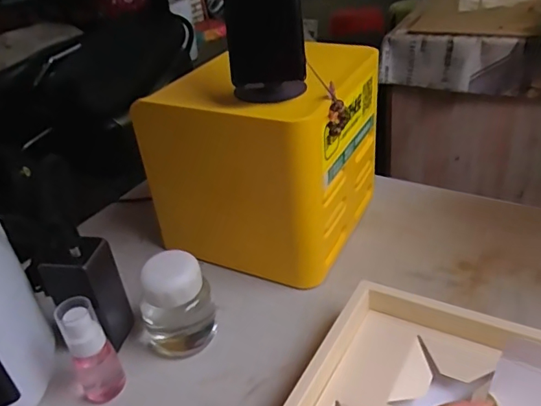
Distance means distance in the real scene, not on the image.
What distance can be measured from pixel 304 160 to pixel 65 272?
0.27 m

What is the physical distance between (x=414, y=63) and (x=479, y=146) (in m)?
0.37

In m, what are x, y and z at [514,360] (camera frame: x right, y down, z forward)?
(0.131, 0.085, 0.256)

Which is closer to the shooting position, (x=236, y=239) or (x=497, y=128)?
(x=236, y=239)

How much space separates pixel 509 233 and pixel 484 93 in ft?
3.50

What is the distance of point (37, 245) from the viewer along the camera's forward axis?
47.9cm

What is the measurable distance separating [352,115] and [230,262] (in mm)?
245

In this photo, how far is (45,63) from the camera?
2.12 meters

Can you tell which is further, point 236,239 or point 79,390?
point 236,239

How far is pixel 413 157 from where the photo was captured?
5.981ft

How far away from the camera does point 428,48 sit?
1573mm

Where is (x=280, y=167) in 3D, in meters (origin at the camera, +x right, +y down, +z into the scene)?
(0.011, -0.040, 0.548)

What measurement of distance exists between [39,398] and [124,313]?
0.378 feet

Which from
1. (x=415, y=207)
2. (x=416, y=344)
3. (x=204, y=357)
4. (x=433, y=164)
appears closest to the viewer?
(x=416, y=344)

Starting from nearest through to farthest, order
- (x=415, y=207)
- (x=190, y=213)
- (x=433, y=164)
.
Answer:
(x=190, y=213) → (x=415, y=207) → (x=433, y=164)

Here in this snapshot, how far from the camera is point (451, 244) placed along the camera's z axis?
2.112 ft

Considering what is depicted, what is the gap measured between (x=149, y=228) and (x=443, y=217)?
0.45m

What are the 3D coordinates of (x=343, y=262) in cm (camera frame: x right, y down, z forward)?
(9.5, 7.9, 63.3)

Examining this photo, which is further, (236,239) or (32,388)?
(236,239)

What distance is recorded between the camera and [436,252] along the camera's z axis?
63.6 cm

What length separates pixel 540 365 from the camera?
0.830 feet

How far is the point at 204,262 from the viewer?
65.2 centimetres

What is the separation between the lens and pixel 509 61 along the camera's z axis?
4.797 feet
